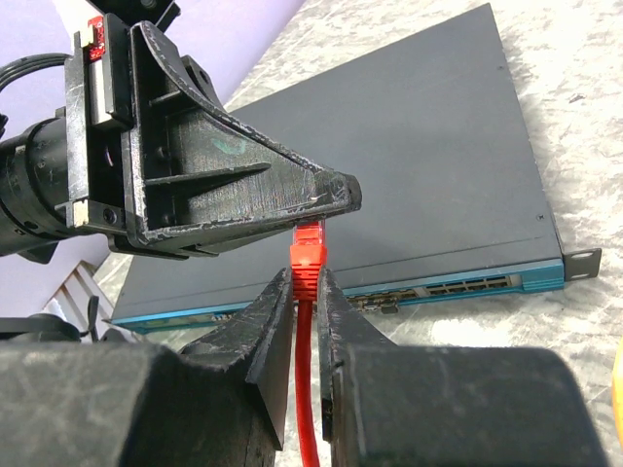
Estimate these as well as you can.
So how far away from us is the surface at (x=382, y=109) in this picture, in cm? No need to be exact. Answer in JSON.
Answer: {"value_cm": 38}
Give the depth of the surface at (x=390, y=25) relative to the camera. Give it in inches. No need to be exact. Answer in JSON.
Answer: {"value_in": 20}
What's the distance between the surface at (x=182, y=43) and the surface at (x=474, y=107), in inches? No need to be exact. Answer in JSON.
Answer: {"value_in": 20}
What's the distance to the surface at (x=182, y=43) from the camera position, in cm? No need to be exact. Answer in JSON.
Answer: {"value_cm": 61}
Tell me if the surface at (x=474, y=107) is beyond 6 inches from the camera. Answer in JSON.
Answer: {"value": true}
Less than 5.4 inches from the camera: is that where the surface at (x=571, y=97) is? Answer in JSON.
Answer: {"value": false}
